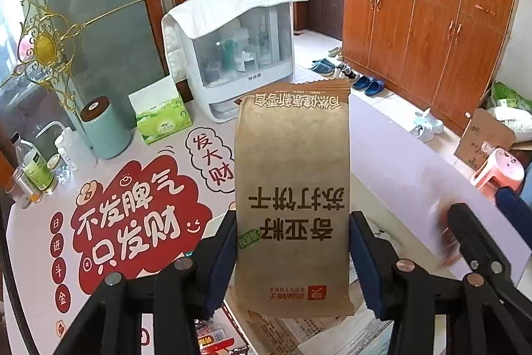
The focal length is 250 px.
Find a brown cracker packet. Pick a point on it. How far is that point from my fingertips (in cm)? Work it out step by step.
Where the fingertips would meet: at (290, 219), depth ~ 13.1 cm
Brown cracker packet: at (291, 138), depth ~ 11.7 cm
Forward = object depth - fingertip depth = 11.7 - 13.1 = -1.4 cm
Right of the fingertips ~ 0.0 cm
Down from the fingertips ~ -4.2 cm
Total distance = sqrt(forward**2 + right**2 + down**2) = sqrt((-1.4)**2 + 0.0**2 + (-4.2)**2) = 4.4 cm
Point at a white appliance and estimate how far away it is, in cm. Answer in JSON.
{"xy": [228, 40], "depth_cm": 47.2}
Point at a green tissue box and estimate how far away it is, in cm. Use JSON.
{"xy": [159, 107], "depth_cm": 53.6}
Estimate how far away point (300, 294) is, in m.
0.105
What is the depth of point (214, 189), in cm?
45.6
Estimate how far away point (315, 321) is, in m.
0.233
